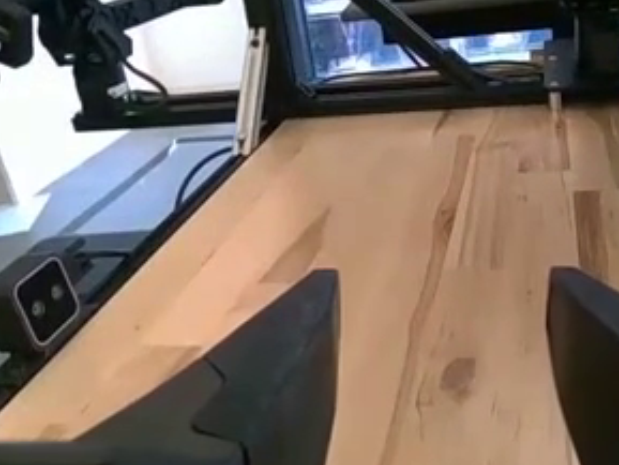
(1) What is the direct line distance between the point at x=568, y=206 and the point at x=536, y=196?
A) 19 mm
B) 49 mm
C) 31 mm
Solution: C
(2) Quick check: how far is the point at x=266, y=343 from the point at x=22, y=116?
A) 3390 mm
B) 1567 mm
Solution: A
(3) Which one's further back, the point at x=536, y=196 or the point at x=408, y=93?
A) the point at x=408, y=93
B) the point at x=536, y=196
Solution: A
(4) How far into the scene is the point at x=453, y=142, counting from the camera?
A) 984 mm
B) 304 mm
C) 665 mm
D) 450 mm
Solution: C
